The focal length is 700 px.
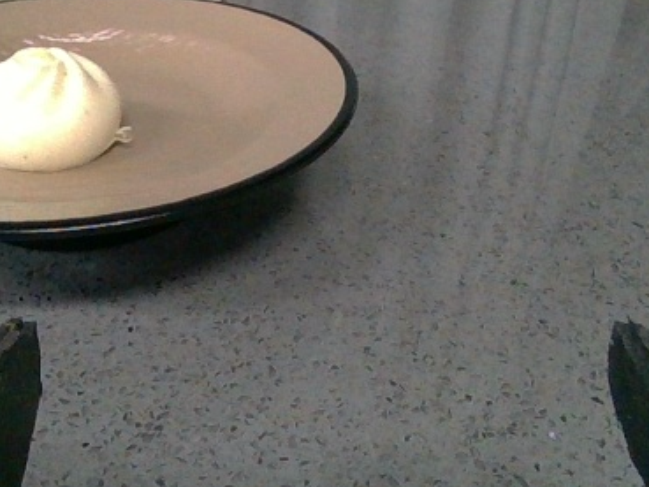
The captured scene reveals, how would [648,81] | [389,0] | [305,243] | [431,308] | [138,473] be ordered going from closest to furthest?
[138,473] < [431,308] < [305,243] < [648,81] < [389,0]

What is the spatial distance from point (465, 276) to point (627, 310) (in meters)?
0.054

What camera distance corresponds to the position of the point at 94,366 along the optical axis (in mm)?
206

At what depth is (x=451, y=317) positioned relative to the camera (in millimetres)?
239

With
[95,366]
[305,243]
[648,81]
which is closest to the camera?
[95,366]

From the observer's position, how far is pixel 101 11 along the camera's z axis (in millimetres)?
341

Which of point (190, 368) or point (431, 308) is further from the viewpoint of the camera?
point (431, 308)

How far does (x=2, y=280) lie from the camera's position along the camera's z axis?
0.236 metres

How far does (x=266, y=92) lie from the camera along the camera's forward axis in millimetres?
298

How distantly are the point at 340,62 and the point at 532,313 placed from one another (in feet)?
0.416

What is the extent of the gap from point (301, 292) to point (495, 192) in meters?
0.112

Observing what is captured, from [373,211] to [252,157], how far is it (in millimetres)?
74

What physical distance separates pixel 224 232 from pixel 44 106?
8.2cm

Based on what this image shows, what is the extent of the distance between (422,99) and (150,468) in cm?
27.0

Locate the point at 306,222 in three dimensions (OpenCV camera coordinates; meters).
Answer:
(-0.007, -0.009, 0.280)

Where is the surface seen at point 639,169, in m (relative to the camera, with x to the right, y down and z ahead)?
(0.145, -0.035, 0.337)

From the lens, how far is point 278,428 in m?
0.195

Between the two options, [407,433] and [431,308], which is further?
[431,308]

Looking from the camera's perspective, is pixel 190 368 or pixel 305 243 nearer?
pixel 190 368

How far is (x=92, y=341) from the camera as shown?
215mm

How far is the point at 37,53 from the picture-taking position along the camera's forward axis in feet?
0.809

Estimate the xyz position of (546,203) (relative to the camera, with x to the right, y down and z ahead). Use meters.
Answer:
(0.093, -0.018, 0.305)

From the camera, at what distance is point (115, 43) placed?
337 millimetres
